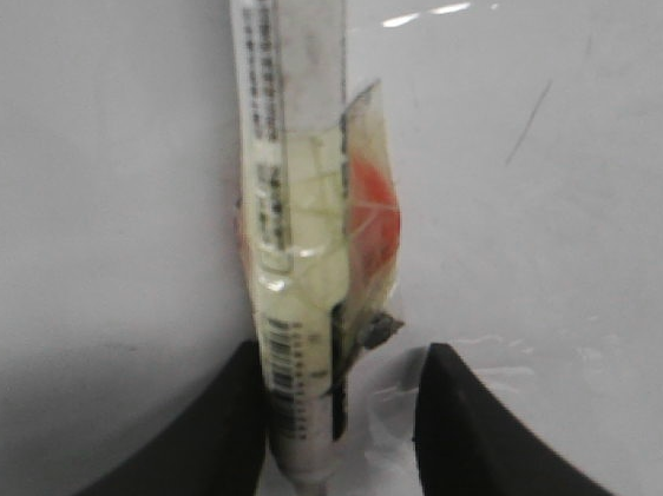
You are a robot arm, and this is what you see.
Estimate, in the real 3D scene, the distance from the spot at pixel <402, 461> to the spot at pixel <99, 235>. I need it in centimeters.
8.2 cm
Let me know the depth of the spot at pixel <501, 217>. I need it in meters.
0.118 m
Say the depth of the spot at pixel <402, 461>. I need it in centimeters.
13.5 cm
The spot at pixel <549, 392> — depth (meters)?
0.136 m
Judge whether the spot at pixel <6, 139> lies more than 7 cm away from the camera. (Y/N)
Y
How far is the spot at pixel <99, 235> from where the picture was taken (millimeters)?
110 mm
